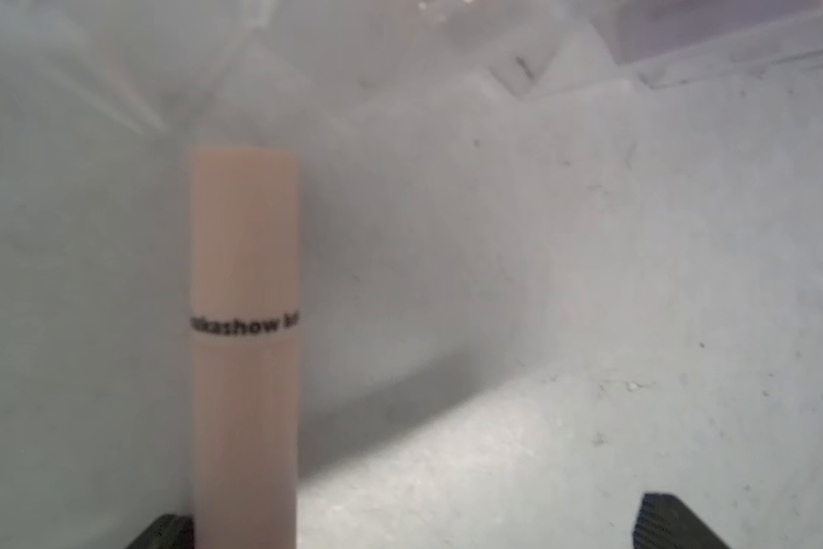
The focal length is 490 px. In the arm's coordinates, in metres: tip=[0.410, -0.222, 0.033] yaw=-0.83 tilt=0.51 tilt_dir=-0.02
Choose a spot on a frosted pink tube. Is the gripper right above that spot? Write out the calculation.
Frosted pink tube: at (255, 306)
Spot straight below the gripper: (367, 494)
Gap right in the picture ≈ -0.025 m
Gap up in the picture ≈ 0.044 m
Picture right, in the arm's axes = (cos(yaw), sin(yaw)) = (cos(-0.83), sin(-0.83)) = (0.675, -0.738)
Picture up, in the arm's axes = (-sin(yaw), cos(yaw)) = (0.738, 0.675)
Move = gap right × picture right + gap up × picture up = -0.025 × (0.675, -0.738) + 0.044 × (0.738, 0.675) = (0.016, 0.048) m
Goal = tip + move = (0.410, -0.222) + (0.016, 0.048) = (0.426, -0.174) m
Length of the move = √(0.016² + 0.048²) = 0.051 m
Lined up (within 0.02 m)? 0.051 ≥ 0.02, so no
